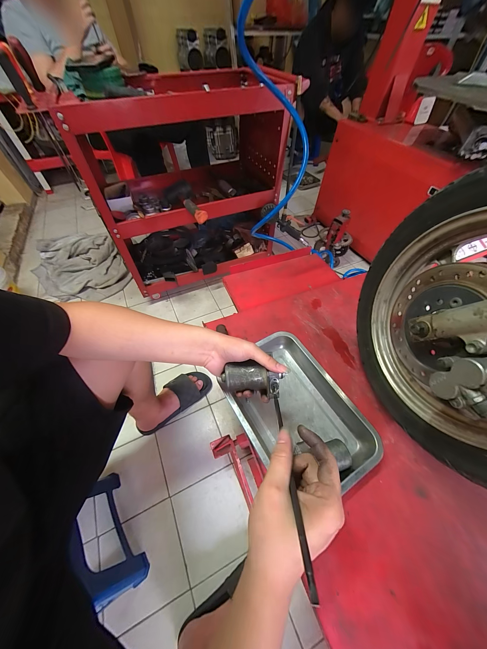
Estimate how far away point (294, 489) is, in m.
0.254
